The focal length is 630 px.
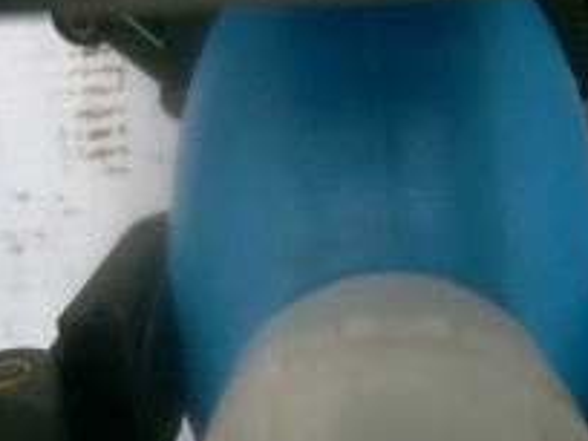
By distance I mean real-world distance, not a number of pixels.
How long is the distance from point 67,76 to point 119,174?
0.060m

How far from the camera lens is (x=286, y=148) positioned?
2.81 inches

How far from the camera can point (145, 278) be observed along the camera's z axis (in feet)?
0.270

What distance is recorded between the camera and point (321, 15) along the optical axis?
71mm

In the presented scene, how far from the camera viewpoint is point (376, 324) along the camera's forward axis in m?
0.060

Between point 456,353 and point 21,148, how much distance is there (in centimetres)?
35.1

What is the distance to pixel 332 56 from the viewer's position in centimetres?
7.1

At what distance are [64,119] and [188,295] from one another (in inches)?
12.02

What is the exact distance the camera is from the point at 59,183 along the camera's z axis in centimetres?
36.1

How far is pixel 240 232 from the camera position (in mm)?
73

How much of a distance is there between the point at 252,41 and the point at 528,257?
0.134 feet

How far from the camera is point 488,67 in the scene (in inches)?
2.77

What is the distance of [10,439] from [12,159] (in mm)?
332

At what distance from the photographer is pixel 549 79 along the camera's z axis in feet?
0.244

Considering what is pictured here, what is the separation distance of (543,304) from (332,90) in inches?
1.35

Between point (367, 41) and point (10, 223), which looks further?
point (10, 223)

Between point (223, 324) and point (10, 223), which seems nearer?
point (223, 324)

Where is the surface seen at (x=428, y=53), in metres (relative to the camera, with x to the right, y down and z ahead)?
(0.015, -0.019, 0.070)

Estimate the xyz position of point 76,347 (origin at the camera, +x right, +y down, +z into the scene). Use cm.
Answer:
(-2.5, 1.5, 7.3)

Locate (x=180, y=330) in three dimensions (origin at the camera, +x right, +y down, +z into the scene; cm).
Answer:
(-1.5, 1.4, 8.3)

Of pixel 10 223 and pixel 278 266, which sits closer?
pixel 278 266
